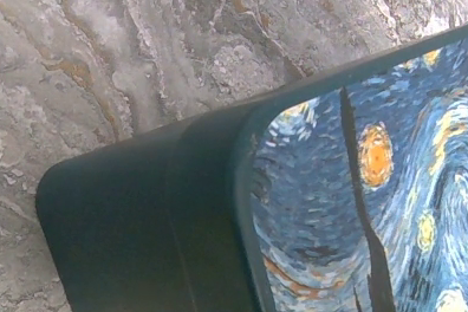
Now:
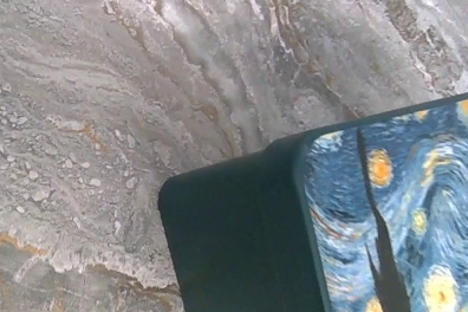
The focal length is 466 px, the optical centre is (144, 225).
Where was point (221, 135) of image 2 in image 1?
[97, 107]
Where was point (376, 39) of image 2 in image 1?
out of view
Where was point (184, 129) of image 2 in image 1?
[31, 100]
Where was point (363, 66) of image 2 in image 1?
[312, 5]
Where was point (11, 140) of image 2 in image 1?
out of view
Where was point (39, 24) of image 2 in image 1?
out of view
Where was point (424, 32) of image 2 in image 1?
out of view
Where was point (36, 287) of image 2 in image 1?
out of view
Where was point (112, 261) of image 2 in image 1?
out of view
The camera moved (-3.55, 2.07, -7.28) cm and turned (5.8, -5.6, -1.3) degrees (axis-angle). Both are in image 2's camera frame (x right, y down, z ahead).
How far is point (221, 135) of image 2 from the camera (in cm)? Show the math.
In image 1: (97, 107)
Lens distortion: small
Without the rotation = (97, 107) rotated by (-5.8, 5.6, 1.3) degrees = (145, 156)
Parallax in x = 145 - 221 = -76 px
Pixels from centre = 145 - 144 = 1 px
Depth = (focal length * move right - pixels from centre * move ahead) / parallax = (466 * (-3.55) - 1 * (-7.28)) / (-76) = (-1654.3 - (-7.28)) / (-76) = -1647.02 / (-76) = 21.7 cm
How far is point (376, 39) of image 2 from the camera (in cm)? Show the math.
In image 1: out of view, so can't triangulate
Estimated depth ≈ 28.7 cm
